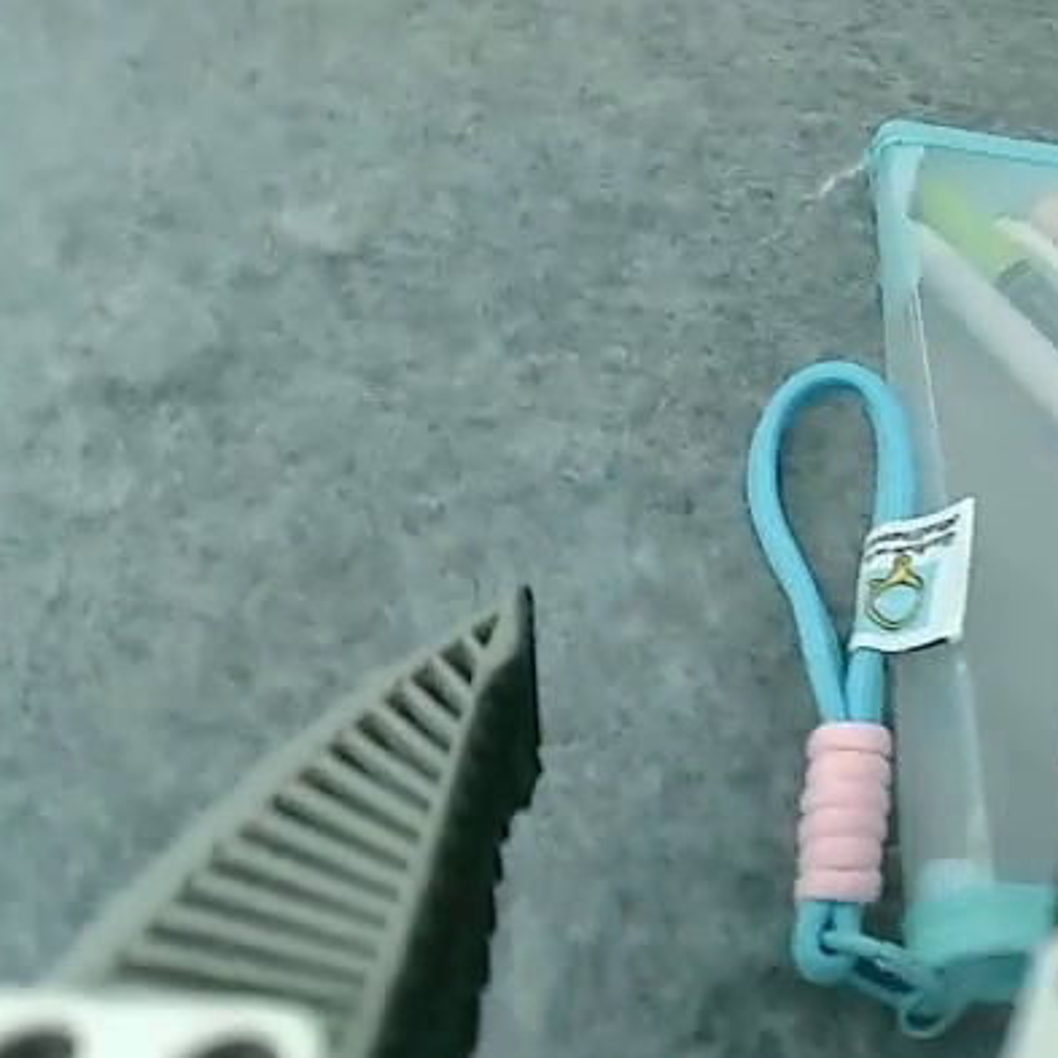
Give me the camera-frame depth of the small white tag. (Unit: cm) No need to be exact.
around 24 centimetres
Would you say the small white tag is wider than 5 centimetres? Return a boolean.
false
